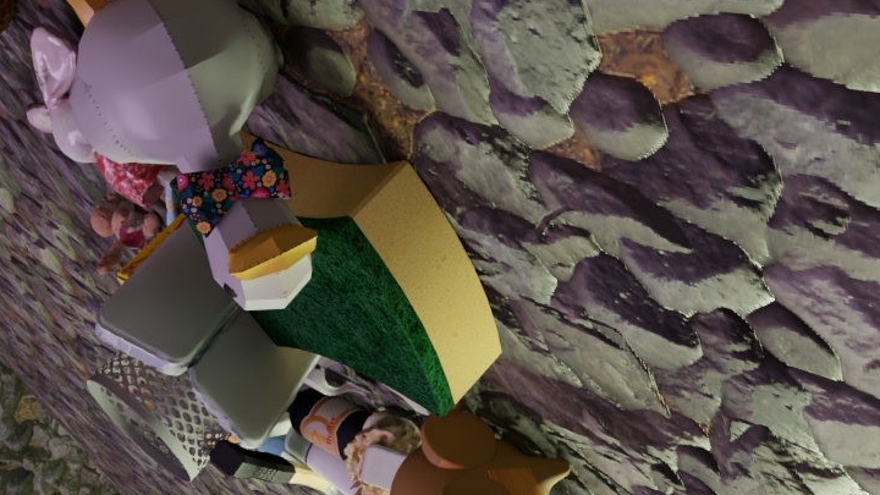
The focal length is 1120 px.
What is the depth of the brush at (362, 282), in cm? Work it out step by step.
Edges: (404, 161), (406, 398)
Physical size parallel to the image plane ≈ 18.8 cm
Apparent size = √((406 - 404)² + (398 - 161)²) = 237 px
Distance = focal length · physical size / apparent size = 1120 · 18.8 / 237 = 88.8 cm
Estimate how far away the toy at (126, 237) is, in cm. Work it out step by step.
Edges: (114, 194), (114, 272)
Physical size parallel to the image plane ≈ 8.8 cm
Apparent size = 272 - 194 = 78 px
Distance = focal length · physical size / apparent size = 1120 · 8.8 / 78 = 126.4 cm
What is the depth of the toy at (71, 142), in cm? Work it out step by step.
Edges: (30, 42), (173, 214)
Physical size parallel to the image plane ≈ 20.6 cm
Apparent size = √((173 - 30)² + (214 - 42)²) = 224 px
Distance = focal length · physical size / apparent size = 1120 · 20.6 / 224 = 103.0 cm
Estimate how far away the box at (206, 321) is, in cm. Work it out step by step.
Edges: (128, 277), (284, 414)
Physical size parallel to the image plane ≈ 18.8 cm
Apparent size = √((284 - 128)² + (414 - 277)²) = 208 px
Distance = focal length · physical size / apparent size = 1120 · 18.8 / 208 = 101.2 cm
